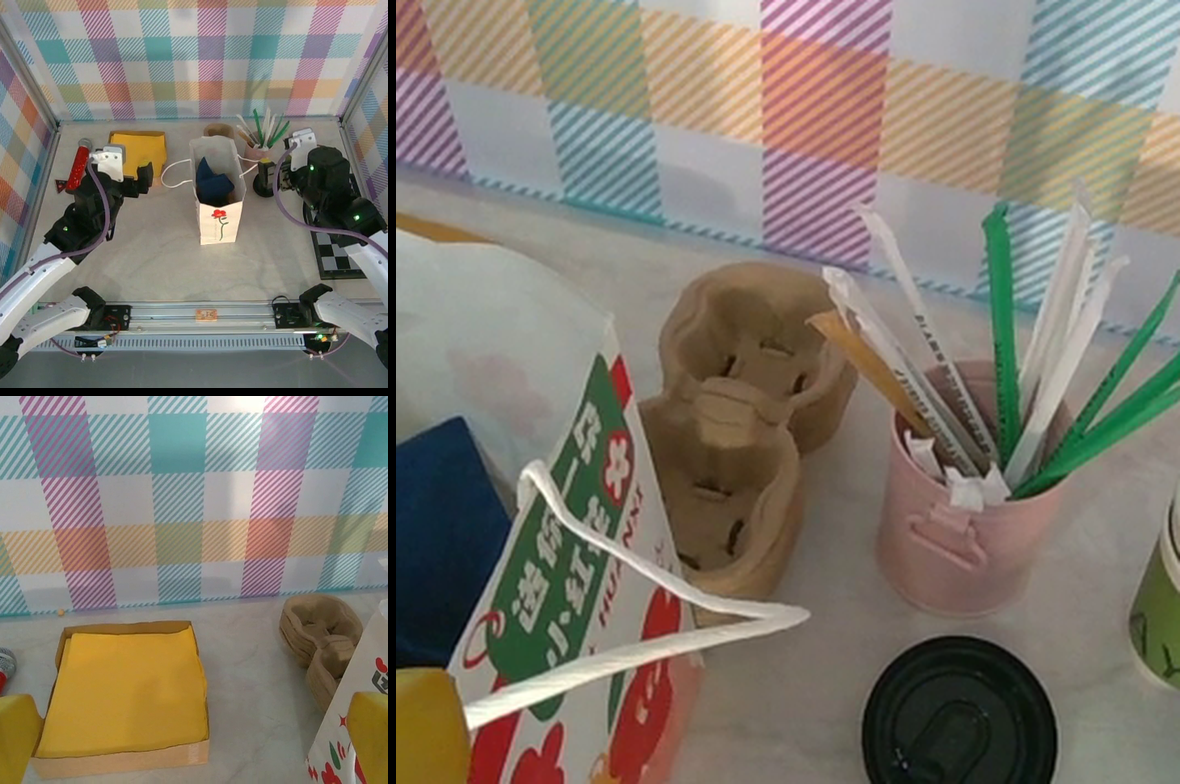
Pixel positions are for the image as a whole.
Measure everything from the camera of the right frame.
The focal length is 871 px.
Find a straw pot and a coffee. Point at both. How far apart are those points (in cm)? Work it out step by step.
Straw pot: at (962, 542), depth ≈ 42.2 cm
Coffee: at (958, 736), depth ≈ 41.3 cm
Difference across the image ≈ 9.1 cm
Depth difference = 42.2 − 41.3 = 0.9 cm
Distance = √(difference across the image² + depth difference²) = √(9.1² + 0.9²) = 9.1 cm
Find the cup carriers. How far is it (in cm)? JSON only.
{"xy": [748, 415], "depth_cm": 45.9}
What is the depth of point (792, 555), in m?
0.46
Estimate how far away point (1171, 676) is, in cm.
44.6
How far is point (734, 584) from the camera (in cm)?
39.8
